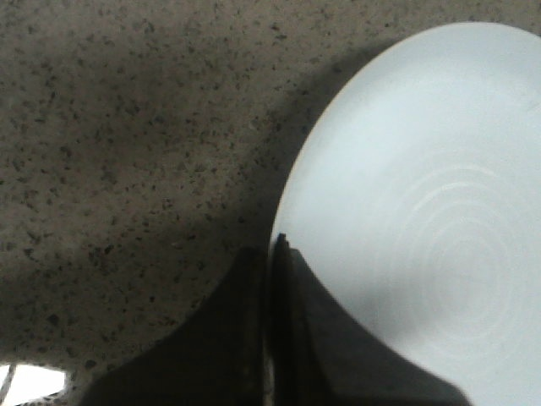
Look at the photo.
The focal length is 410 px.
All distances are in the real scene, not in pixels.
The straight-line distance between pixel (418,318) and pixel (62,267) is 12.9 centimetres.
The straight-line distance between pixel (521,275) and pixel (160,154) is 15.9 centimetres.
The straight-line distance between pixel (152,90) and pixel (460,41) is 11.9 centimetres.
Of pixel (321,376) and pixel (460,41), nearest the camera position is pixel (321,376).
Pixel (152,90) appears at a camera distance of 14.3 centimetres.
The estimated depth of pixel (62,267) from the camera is 12.8 centimetres.
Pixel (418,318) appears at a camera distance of 16.3 centimetres.
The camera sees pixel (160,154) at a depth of 14.1 centimetres.
